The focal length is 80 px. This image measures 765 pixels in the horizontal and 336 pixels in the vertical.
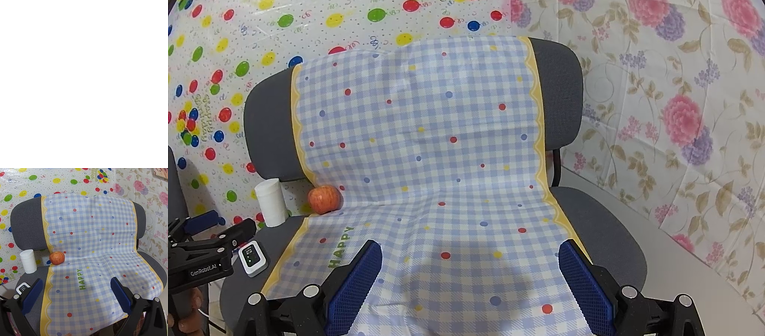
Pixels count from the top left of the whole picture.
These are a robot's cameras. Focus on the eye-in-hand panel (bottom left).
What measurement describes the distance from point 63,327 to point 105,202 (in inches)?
22.94

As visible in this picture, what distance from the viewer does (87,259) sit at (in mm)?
468

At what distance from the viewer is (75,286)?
0.304 m

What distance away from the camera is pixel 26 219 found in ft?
1.026

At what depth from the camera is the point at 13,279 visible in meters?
0.481

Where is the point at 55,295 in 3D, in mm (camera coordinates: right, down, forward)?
(-102, 160, 270)

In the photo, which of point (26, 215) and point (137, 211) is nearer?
point (26, 215)

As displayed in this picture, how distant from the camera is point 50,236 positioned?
0.379m

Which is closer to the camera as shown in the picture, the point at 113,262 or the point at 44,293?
the point at 44,293

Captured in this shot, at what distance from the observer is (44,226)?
354 mm

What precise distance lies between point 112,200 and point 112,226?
0.166 metres

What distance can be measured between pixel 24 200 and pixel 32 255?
331mm

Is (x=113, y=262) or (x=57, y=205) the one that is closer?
(x=57, y=205)

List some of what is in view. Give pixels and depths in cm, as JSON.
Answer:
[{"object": "red apple", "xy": [57, 258], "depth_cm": 39.8}, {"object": "grey office chair", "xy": [28, 225], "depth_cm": 32.5}, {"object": "blue-and-white checked cloth", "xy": [90, 240], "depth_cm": 45.1}, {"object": "upright white paper roll", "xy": [28, 261], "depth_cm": 32.6}]

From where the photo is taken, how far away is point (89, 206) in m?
0.377

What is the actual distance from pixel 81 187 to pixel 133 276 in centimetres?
64.4

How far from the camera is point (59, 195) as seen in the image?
0.337 metres

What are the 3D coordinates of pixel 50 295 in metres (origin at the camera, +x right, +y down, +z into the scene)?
(-0.123, 0.162, 0.265)
